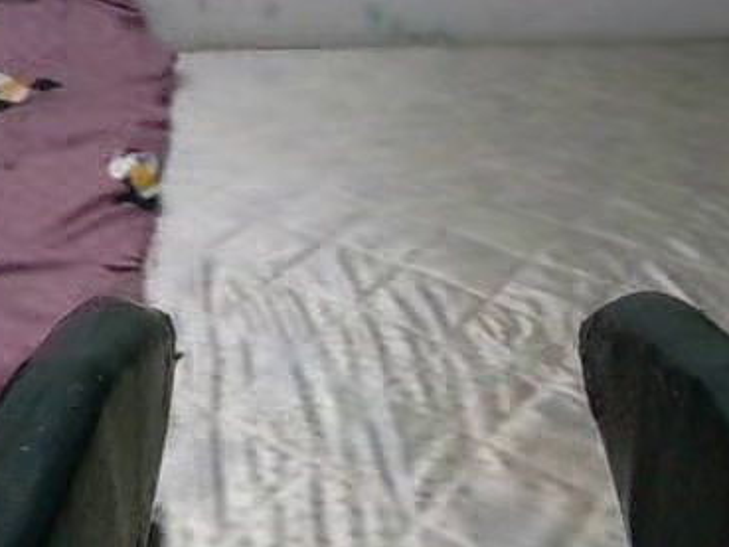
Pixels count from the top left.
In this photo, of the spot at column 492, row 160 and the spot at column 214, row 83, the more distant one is the spot at column 214, row 83.
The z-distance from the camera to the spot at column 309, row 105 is 1.153 meters.
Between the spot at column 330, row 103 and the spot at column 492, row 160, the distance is 0.271 meters.
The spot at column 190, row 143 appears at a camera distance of 1.030 meters.
